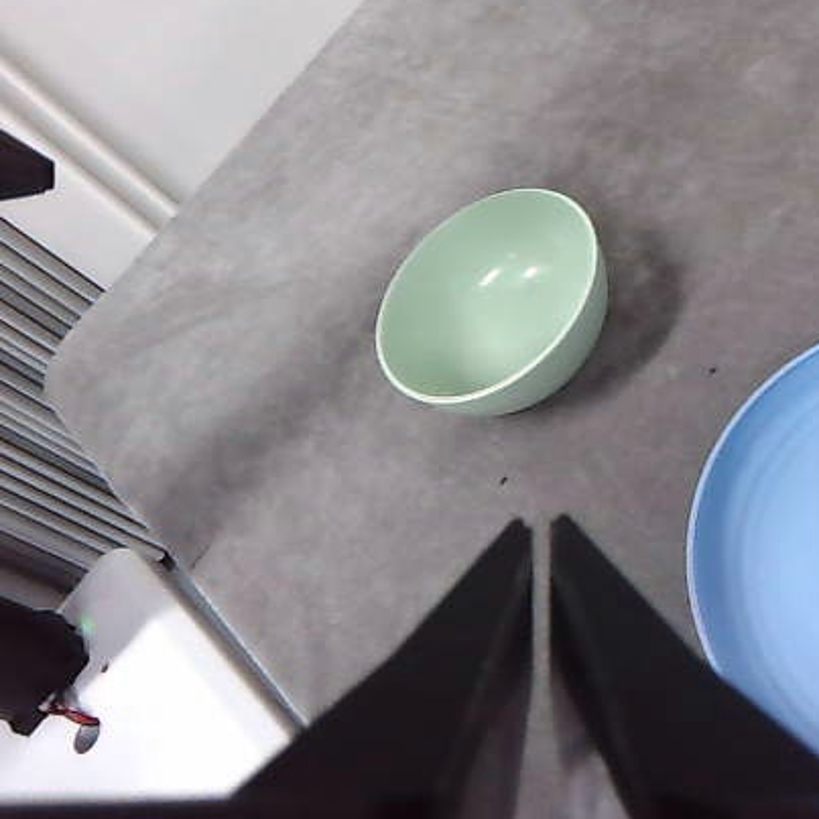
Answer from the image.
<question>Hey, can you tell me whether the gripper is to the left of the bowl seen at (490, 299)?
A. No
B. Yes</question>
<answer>A. No</answer>
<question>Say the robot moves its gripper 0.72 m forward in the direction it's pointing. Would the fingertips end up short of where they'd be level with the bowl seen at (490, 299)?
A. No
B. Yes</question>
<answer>A. No</answer>
